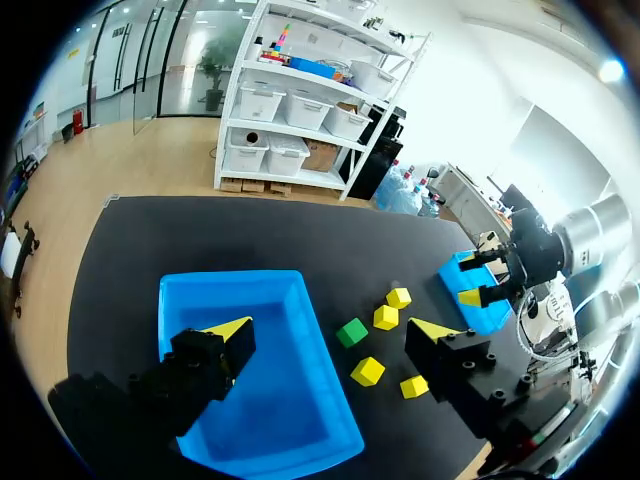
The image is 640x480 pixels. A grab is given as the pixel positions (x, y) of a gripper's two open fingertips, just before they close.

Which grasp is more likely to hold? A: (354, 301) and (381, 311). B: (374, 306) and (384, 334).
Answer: B

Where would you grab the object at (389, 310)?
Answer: [[378, 338], [385, 302]]

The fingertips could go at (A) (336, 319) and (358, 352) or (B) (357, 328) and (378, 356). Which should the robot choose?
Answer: A

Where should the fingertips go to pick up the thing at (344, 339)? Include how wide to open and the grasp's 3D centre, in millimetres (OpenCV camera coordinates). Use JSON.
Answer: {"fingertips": [[340, 320], [357, 350]], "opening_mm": 51, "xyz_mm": [28, 134, 289]}

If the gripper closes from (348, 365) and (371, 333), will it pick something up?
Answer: No

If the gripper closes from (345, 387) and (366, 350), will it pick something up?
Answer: Yes

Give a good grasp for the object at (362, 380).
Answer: [[351, 362], [378, 381]]

